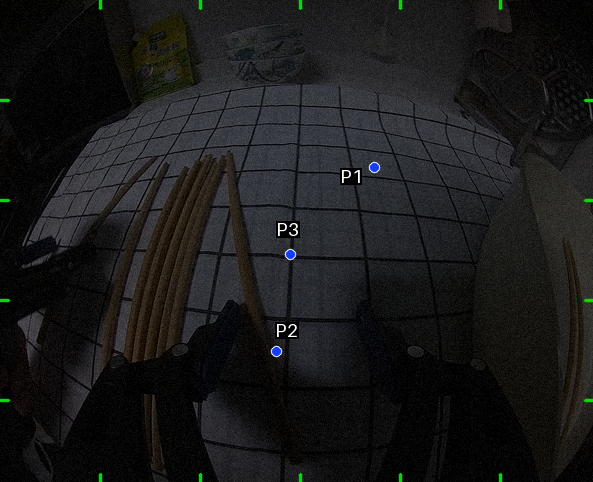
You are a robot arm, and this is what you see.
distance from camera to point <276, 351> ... 115 mm.
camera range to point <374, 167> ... 185 mm.
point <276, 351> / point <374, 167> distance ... 167 mm.
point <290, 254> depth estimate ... 143 mm.
